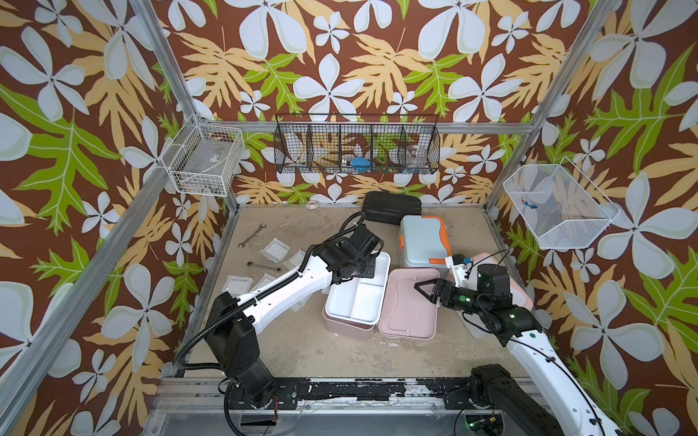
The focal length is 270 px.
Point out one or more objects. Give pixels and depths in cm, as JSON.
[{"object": "white wire basket", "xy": [203, 163], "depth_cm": 86.6}, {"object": "black hard case", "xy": [390, 207], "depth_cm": 112.1}, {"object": "blue item in black basket", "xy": [361, 165], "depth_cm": 96.4}, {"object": "silver open-end wrench", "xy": [261, 226], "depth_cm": 115.6}, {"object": "silver ratchet wrench", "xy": [251, 264], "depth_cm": 103.1}]
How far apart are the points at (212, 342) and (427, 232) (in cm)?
72.6
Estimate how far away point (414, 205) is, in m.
1.159
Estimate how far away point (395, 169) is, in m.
0.959
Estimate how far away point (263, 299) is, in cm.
46.4
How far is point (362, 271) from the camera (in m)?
0.706
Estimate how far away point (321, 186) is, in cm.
119.6
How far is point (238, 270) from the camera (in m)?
1.018
